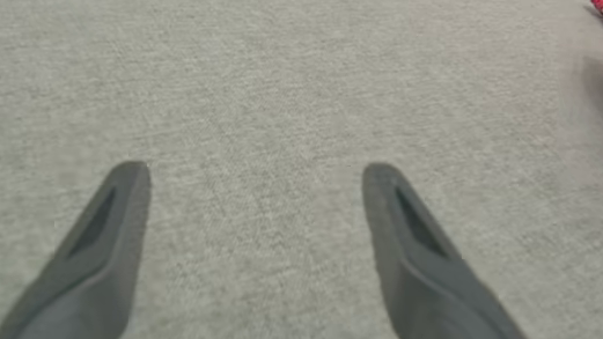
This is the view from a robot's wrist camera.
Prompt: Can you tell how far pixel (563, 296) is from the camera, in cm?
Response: 15.3 centimetres

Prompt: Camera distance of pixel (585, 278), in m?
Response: 0.161 metres

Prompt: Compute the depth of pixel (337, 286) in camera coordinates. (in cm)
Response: 13.6 centimetres

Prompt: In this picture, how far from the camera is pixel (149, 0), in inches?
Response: 8.6 inches

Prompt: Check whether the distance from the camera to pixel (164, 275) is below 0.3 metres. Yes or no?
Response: yes

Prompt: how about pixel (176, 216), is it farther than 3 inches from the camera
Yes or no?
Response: yes

